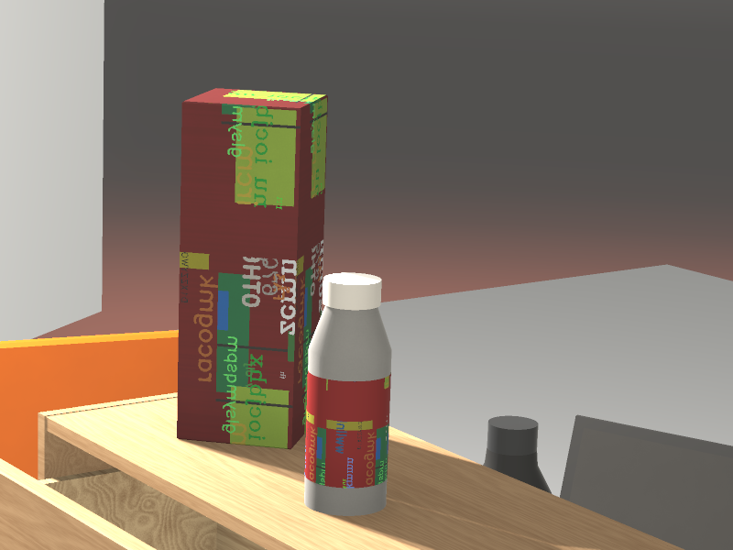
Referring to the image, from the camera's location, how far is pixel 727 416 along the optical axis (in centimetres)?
561.3

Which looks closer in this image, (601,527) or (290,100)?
(601,527)

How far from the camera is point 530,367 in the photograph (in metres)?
6.061

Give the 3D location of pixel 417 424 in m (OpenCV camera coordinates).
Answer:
(0.131, 0.386, 5.434)

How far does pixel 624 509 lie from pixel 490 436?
0.398 m

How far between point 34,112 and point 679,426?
6.720 ft

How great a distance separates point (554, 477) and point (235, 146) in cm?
393.7

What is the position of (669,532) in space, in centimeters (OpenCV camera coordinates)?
(23.0, 19.5, 160.2)

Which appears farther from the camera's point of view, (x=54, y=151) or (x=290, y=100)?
(x=54, y=151)

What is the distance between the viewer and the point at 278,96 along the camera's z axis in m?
1.205

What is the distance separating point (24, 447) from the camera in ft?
8.813

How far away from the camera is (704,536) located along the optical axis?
1587 millimetres

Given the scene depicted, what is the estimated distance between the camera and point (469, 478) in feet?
3.793

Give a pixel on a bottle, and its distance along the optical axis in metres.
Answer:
(348, 400), 1.074 metres

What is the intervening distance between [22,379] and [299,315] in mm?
1532

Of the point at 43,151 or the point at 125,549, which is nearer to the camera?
the point at 125,549

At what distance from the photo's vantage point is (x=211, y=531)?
4.319 ft

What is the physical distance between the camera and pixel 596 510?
1636 millimetres
